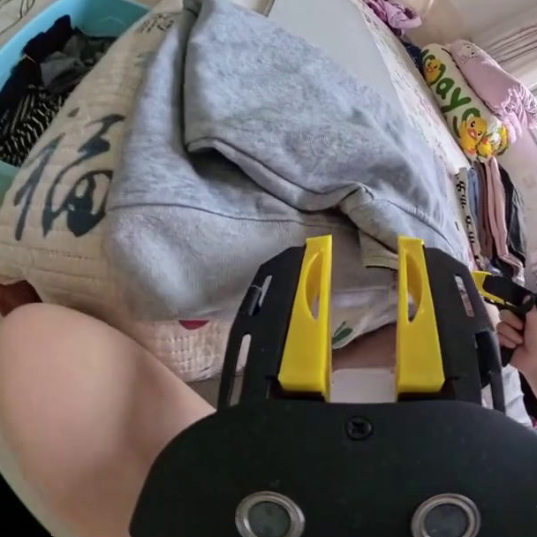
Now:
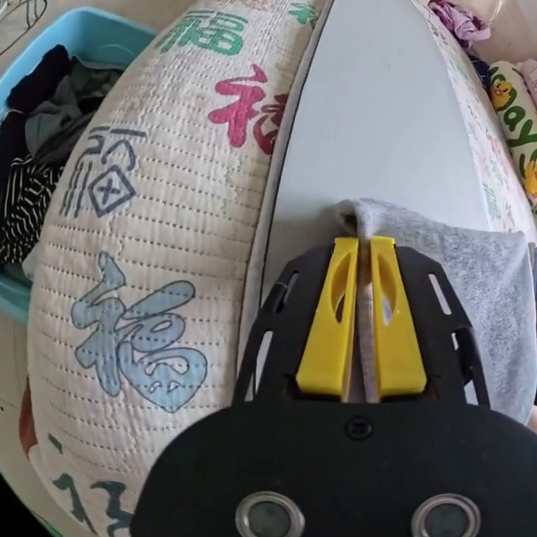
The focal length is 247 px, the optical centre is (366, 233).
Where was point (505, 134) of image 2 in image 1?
[438, 103]
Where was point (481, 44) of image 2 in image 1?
[413, 31]
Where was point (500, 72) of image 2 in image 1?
[430, 53]
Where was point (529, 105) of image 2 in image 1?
[457, 76]
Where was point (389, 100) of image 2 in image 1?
[323, 38]
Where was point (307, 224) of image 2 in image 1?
hidden
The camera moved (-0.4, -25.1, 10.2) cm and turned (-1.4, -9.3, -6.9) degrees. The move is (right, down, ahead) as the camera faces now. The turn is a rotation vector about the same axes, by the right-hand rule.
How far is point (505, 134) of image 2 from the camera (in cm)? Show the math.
Same point in image 1: (438, 103)
Lens distortion: too large to triangulate
Estimated depth ≈ 132.9 cm
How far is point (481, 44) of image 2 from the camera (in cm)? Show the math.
Same point in image 1: (413, 31)
Lens distortion: too large to triangulate
Estimated depth ≈ 163.5 cm
